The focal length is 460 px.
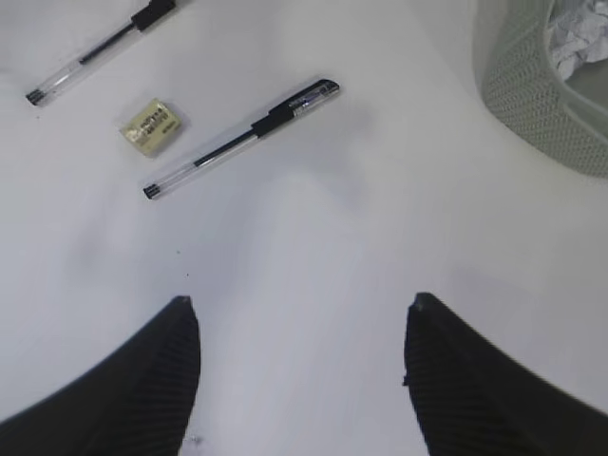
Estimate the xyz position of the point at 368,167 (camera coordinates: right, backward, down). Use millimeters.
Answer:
(45, -334, -30)

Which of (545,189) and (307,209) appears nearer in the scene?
(307,209)

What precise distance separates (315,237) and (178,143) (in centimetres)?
11.3

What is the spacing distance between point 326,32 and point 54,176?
0.680 ft

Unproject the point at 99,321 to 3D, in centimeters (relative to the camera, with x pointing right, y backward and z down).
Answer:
(-13.2, -29.9, 7.1)

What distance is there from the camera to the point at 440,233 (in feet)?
1.11

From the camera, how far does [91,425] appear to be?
0.215ft

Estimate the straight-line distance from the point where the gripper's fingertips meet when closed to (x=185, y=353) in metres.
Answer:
0.03

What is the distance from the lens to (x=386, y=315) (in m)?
0.33

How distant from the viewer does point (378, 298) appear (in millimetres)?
328

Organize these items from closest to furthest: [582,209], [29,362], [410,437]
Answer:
[29,362] < [410,437] < [582,209]

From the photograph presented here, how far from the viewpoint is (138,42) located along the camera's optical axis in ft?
1.02

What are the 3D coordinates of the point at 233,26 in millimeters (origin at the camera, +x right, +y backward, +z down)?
(-50, -324, -127)

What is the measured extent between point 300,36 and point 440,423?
0.29 metres

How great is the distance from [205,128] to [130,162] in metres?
0.05

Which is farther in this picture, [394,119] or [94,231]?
[394,119]

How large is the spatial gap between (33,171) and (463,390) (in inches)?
11.74

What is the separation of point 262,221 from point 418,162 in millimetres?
121

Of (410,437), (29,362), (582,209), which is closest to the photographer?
(29,362)

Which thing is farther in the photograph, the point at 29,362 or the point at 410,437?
the point at 410,437

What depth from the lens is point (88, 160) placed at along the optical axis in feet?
0.99

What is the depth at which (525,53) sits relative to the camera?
0.918 ft

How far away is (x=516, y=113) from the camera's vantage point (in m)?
0.32

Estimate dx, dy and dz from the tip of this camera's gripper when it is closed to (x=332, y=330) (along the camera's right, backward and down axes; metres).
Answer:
(0.020, -0.201, 0.057)

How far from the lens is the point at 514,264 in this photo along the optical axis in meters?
0.35

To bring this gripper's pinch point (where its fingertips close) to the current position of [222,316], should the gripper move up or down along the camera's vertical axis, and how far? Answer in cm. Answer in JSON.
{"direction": "down", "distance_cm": 4.6}

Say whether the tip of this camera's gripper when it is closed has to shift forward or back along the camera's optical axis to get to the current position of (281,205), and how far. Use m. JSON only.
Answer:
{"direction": "forward", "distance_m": 0.200}
